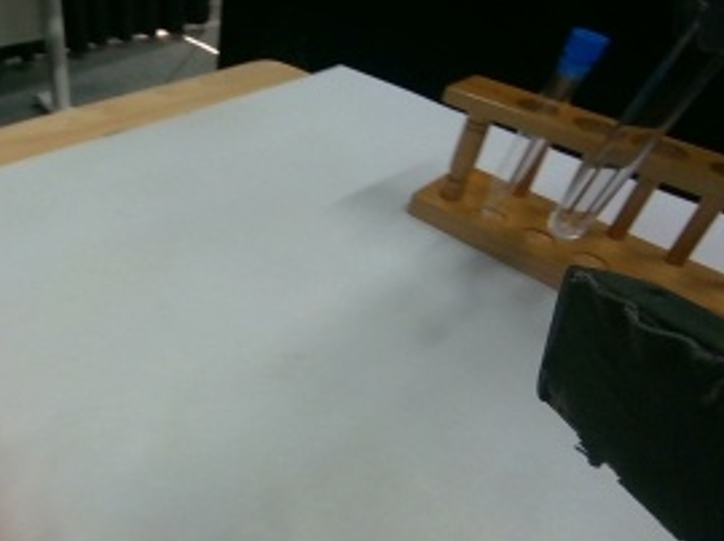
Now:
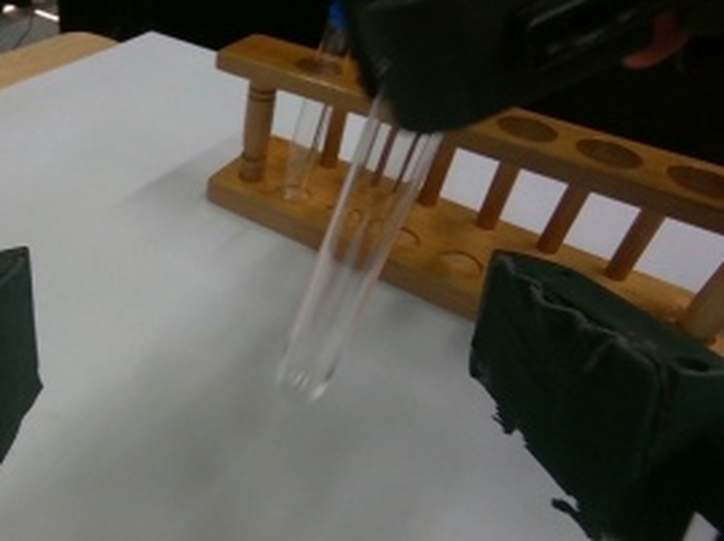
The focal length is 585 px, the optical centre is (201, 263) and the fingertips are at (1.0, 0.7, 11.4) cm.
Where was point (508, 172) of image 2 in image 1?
[707, 213]
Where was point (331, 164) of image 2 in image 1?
[524, 194]
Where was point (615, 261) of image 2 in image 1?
out of view
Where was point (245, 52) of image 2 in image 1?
[470, 89]
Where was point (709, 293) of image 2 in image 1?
out of view
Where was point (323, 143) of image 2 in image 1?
[524, 173]
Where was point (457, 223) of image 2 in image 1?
[645, 257]
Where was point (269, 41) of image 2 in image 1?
[491, 83]
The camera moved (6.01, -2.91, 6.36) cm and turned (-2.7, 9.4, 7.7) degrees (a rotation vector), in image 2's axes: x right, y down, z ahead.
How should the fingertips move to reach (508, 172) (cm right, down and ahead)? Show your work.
In image 1: (707, 213)
Lens distortion: too large to triangulate
Estimated depth ≈ 27.6 cm
Right of the camera = (x − centre x) × depth ÷ focal length = (508 − 201) × 27.6 ÷ 585 = 14.5 cm
Down from the camera = (y − centre y) × depth ÷ focal length = (172 − 263) × 27.6 ÷ 585 = -4.3 cm
From the fingertips = (right, down, depth) − fingertips = (14.5, -4.3, 27.6) − (1.0, 0.7, 11.4) = (13.5, -5.0, 16.2) cm
Would the fingertips close on that exact spot? no
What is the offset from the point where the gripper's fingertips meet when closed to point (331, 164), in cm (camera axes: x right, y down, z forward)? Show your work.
In image 1: (524, 194)
Lens distortion: small
Corrected for the turn = (524, 194) rotated by (2.7, -9.4, -7.7) degrees = (398, 138)
Shift in x = 398 − 331 = 67 px
Pixels from centre = 398 − 201 = 197 px
Depth = (focal length × move right − pixels from centre × move ahead) ÷ shift = (585 × 6.01 − 197 × 6.36) ÷ 67 = (3515.85 − 1252.92) ÷ 67 = 2262.93 ÷ 67 = 33.8 cm
Right of the camera = (x − centre x) × depth ÷ focal length = (331 − 201) × 33.8 ÷ 585 = 7.5 cm
Down from the camera = (y − centre y) × depth ÷ focal length = (164 − 263) × 33.8 ÷ 585 = -5.7 cm
From the fingertips = (right, down, depth) − fingertips = (7.5, -5.7, 33.8) − (1.0, 0.7, 11.4) = (6.5, -6.4, 22.4) cm
Would the fingertips close on that exact spot? no
